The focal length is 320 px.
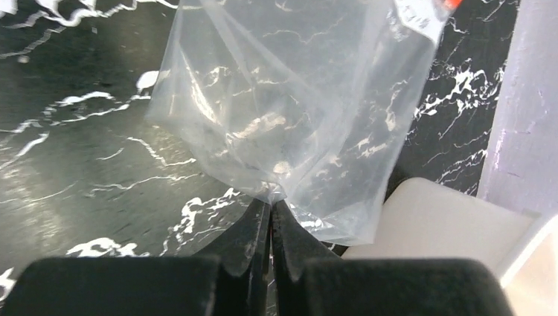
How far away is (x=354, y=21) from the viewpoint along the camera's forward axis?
26.2 centimetres

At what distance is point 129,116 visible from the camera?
0.653 ft

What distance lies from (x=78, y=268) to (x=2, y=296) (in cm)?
23.7

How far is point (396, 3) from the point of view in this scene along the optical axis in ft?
0.90

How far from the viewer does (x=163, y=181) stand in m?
0.23

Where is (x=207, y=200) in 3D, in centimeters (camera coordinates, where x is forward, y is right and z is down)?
(25.1, -5.6, 3.3)

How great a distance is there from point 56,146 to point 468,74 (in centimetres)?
40.9

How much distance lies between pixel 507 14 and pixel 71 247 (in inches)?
19.25

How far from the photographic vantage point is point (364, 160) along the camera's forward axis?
32.8cm

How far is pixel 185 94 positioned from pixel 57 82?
71 mm

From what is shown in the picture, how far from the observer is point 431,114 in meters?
0.36

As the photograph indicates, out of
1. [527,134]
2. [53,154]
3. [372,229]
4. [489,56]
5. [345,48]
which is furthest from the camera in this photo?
[527,134]

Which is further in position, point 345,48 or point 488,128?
point 488,128

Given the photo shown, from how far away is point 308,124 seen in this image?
0.860ft

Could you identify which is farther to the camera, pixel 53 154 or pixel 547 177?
pixel 547 177

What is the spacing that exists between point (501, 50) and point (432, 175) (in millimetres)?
172

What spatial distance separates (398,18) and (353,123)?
0.10m

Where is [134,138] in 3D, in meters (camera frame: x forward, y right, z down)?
(0.205, -0.093, -0.012)

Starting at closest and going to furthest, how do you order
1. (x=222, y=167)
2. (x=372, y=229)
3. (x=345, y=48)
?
1. (x=222, y=167)
2. (x=345, y=48)
3. (x=372, y=229)

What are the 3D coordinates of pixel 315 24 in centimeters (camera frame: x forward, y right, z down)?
(24.5, 2.7, -10.2)

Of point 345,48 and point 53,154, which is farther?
point 345,48

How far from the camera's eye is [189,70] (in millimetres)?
209

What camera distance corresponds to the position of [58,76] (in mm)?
173
